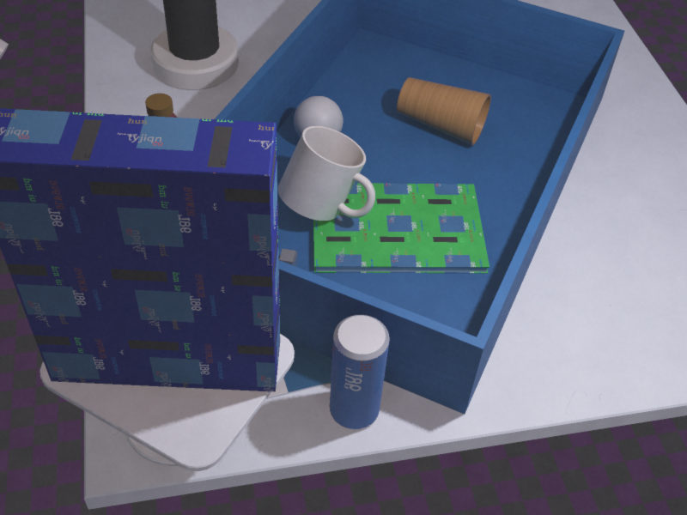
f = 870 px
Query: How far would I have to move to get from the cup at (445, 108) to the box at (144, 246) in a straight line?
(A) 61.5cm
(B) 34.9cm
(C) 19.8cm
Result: (A)
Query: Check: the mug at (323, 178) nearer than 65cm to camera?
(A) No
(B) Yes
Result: (A)
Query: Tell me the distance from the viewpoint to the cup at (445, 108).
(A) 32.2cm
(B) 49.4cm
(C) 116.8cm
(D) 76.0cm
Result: (C)
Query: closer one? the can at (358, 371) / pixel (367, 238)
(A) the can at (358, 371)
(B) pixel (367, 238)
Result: (A)
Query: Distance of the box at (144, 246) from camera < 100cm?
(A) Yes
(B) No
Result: (A)
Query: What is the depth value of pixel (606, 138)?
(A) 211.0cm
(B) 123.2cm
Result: (B)
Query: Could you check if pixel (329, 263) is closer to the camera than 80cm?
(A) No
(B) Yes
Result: (A)
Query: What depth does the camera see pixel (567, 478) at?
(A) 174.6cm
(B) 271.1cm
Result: (A)
